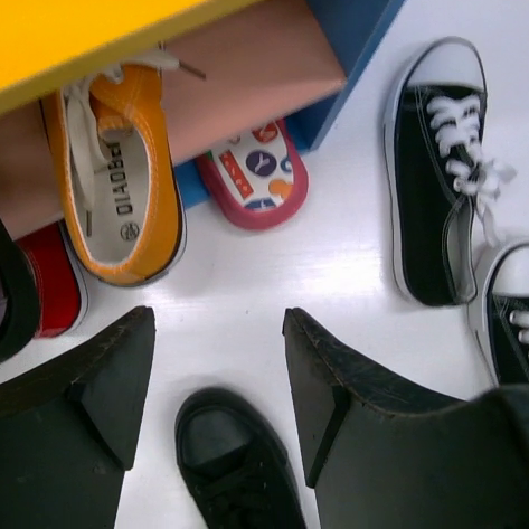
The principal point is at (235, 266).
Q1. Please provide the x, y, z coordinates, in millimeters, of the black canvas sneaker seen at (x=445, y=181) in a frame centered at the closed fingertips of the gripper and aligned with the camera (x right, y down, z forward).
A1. 181, -87, 213

